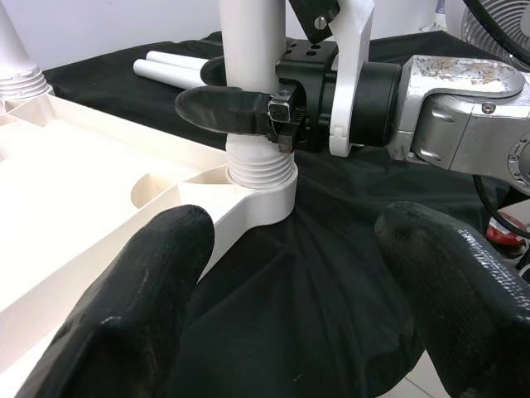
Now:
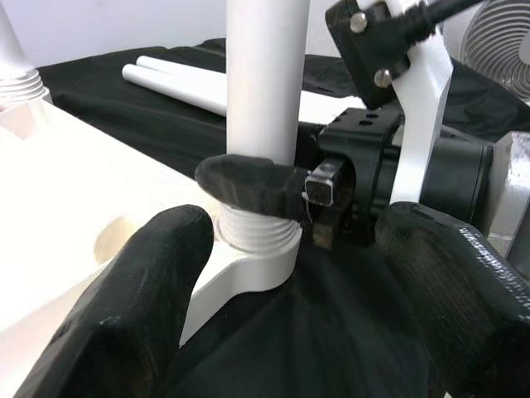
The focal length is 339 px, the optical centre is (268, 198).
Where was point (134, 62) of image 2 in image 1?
[144, 57]
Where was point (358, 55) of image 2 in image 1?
moved
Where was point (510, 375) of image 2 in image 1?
on the gripper
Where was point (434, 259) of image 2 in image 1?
on the gripper
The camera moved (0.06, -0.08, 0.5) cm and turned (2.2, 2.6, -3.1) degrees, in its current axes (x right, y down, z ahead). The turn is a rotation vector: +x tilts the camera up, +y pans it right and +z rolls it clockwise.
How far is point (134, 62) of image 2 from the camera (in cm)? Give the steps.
Match in image 1: (144, 57)
Lens distortion: small
Corrected for the turn = (144, 57) rotated by (-2.2, -2.6, 3.1) degrees = (136, 63)
Disparity in x = 136 - 134 = 2 px, too small to triangulate
Depth: about 55.5 cm
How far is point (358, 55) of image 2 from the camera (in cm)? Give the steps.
Match in image 1: it moved, so can't triangulate
Depth: about 11.6 cm
